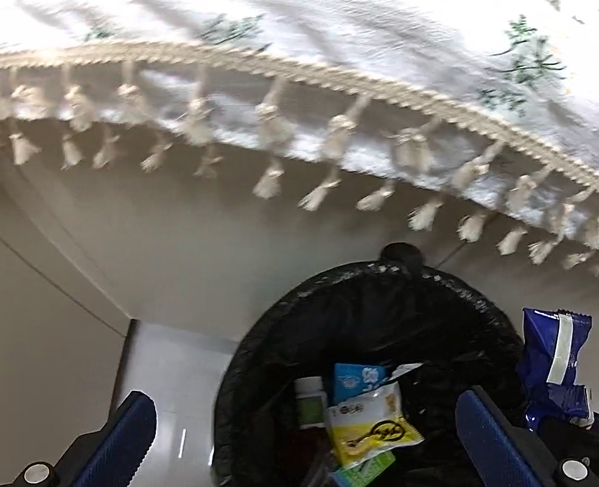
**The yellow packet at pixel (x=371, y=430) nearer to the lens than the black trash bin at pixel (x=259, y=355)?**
no

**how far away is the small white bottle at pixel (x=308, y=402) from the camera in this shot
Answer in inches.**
Around 18 in.

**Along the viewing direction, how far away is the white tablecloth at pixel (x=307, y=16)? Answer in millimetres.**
The white tablecloth at pixel (x=307, y=16) sits about 111 mm away.

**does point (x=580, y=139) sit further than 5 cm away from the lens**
yes

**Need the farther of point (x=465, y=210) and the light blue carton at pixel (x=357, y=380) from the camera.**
My answer is the light blue carton at pixel (x=357, y=380).

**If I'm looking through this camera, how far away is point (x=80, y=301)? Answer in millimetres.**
Around 513 mm.

